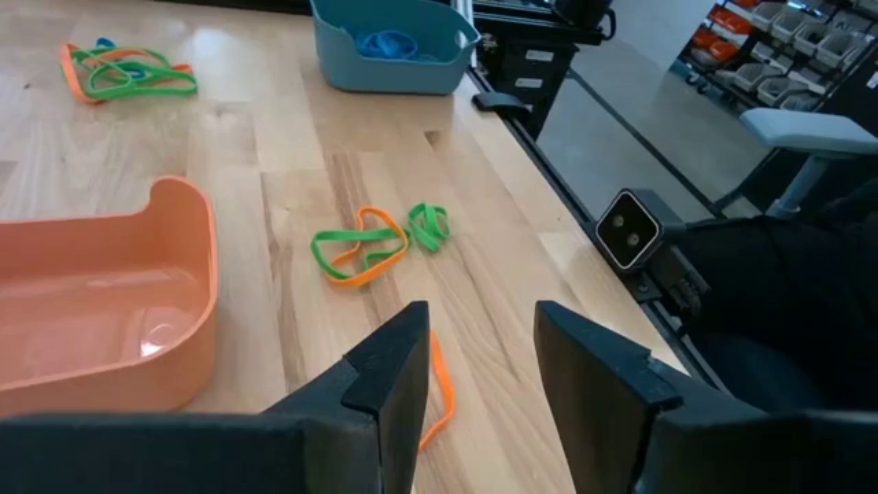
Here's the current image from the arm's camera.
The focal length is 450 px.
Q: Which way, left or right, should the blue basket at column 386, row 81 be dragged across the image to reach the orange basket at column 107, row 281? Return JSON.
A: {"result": "left"}
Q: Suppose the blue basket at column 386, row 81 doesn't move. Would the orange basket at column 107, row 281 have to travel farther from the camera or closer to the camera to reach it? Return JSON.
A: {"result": "farther"}
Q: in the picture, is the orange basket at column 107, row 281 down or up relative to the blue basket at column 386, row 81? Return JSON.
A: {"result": "down"}
